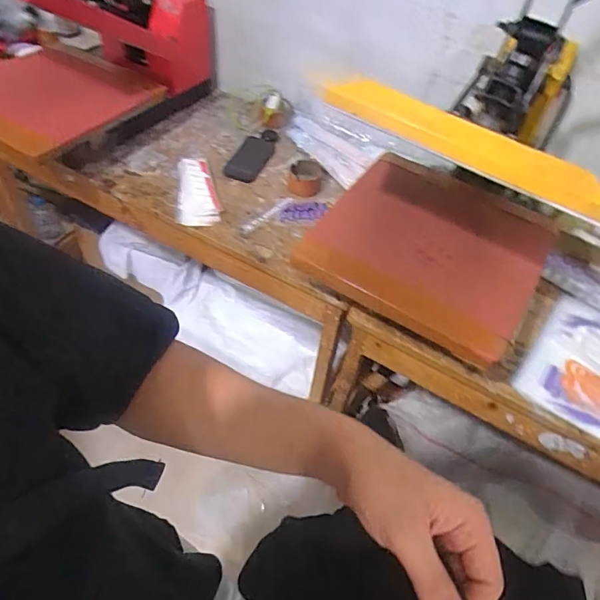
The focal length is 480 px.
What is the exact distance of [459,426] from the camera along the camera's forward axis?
1.386 m

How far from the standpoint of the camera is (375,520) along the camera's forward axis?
1.000 feet

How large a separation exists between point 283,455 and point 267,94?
1096 mm

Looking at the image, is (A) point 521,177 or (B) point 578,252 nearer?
(A) point 521,177

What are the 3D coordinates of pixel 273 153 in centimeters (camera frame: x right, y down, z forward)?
(-6.6, -35.8, 116.9)

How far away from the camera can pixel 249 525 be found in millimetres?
1363

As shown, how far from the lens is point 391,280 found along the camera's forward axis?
0.801 m

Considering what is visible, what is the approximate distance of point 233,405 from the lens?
1.259ft

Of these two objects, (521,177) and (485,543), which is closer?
(485,543)

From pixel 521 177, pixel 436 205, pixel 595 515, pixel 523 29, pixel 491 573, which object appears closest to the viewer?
pixel 491 573

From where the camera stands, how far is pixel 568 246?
3.447ft

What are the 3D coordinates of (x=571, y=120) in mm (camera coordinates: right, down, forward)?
(564, -373, 993)

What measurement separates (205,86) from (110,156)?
333 millimetres

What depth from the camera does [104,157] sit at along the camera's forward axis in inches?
41.53

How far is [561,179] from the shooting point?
23.25 inches

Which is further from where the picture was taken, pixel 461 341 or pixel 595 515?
pixel 595 515

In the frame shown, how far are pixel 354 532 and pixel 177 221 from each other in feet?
2.378

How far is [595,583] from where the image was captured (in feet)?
4.024

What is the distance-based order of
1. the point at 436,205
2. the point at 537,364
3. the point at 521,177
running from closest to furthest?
1. the point at 521,177
2. the point at 537,364
3. the point at 436,205

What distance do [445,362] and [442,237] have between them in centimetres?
22.5

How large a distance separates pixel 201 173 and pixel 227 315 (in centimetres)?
56.7

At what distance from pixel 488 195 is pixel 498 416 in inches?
16.89

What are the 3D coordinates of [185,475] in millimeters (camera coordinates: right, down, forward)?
(-344, 527, 1430)
